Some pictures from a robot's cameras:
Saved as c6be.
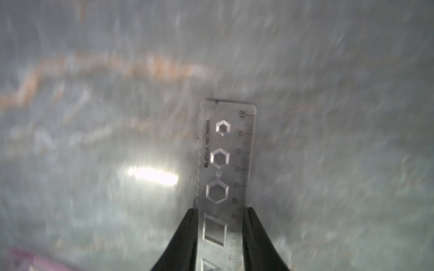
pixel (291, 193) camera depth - 9.8 centimeters.
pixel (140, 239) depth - 10.3 centimeters.
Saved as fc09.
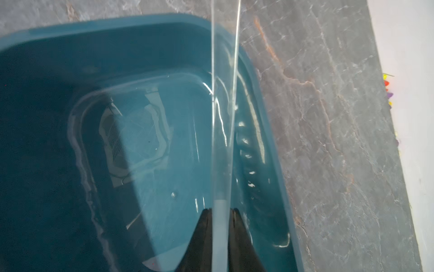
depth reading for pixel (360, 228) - 22.5 centimeters.
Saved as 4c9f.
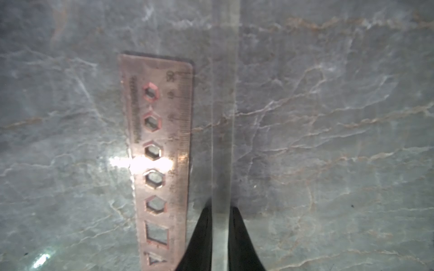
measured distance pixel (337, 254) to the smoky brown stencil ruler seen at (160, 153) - 15.5 centimeters.
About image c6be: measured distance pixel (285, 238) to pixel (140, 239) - 9.9 centimeters.
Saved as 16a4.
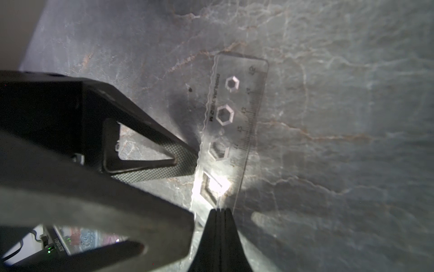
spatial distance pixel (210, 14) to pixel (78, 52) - 22.0 centimeters.
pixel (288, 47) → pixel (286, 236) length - 9.3 centimeters.
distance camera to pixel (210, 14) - 9.6 centimeters.
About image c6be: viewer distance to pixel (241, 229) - 10.1 centimeters.
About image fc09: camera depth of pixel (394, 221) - 24.3 centimeters.
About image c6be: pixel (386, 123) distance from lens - 9.2 centimeters.
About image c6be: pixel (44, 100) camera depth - 8.7 centimeters.
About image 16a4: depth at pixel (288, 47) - 7.6 centimeters.
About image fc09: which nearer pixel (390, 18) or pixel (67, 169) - Pixel (67, 169).
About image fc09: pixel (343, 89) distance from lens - 21.8 centimeters.
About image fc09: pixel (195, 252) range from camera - 6.5 centimeters.
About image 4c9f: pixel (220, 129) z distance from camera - 8.2 centimeters.
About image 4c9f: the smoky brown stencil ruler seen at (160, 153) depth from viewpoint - 8.6 centimeters.
